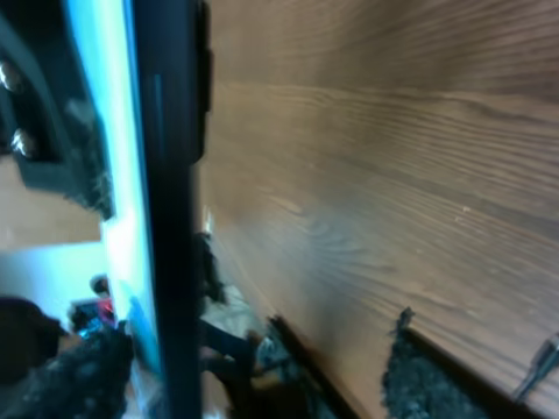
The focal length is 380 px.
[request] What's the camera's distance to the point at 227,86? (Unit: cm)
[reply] The depth is 74.4 cm.
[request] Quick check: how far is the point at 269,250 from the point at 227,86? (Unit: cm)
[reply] Just about 34.4 cm.
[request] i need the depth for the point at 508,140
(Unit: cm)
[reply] It's about 25.6 cm away.
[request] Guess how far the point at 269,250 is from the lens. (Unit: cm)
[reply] The camera is 62.8 cm from the point at 269,250.
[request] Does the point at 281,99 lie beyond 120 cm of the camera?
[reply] no
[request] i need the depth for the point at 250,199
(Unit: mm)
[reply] The point at 250,199 sits about 686 mm away.
